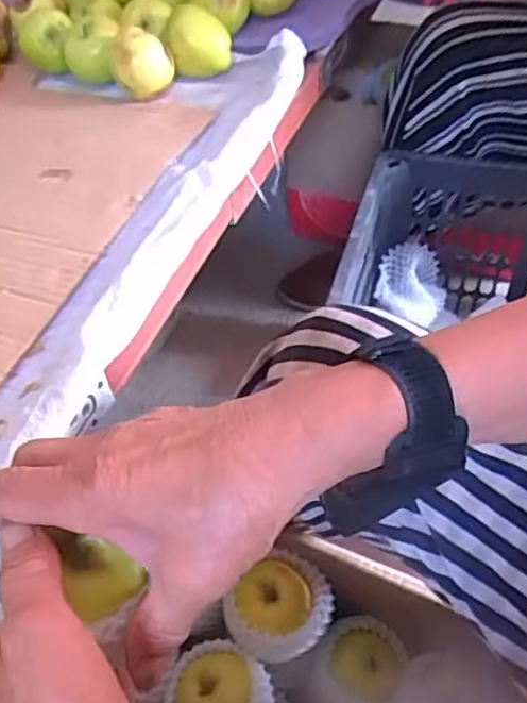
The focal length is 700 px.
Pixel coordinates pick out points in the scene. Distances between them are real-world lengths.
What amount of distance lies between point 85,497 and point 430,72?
2.116 ft

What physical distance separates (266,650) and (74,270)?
1.036 ft

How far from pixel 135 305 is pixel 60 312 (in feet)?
0.177

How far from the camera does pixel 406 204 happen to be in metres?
0.865

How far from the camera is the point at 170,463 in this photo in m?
0.267

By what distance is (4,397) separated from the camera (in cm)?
43.7

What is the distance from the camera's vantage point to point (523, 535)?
1.205ft

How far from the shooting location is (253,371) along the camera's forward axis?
1.576ft

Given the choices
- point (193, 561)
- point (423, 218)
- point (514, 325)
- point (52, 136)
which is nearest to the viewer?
point (193, 561)

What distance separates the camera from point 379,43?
43.25 inches

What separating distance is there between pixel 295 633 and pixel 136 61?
1.671ft

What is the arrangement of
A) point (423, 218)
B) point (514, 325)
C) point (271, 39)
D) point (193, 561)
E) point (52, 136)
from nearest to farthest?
1. point (193, 561)
2. point (514, 325)
3. point (52, 136)
4. point (271, 39)
5. point (423, 218)

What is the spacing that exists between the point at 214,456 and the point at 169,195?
349 mm

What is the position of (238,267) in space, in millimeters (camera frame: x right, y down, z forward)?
(-41, -131, 1134)

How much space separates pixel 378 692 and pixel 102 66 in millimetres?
621

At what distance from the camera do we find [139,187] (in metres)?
0.579

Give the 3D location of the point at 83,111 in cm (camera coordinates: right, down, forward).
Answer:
(-17.1, -22.5, 68.2)

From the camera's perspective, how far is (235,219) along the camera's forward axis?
2.044 feet

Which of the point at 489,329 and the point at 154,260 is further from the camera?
the point at 154,260

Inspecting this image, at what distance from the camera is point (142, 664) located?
0.928 ft

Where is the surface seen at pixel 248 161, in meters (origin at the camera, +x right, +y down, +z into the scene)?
(-0.013, -0.159, 0.610)

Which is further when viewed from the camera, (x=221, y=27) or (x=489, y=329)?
(x=221, y=27)
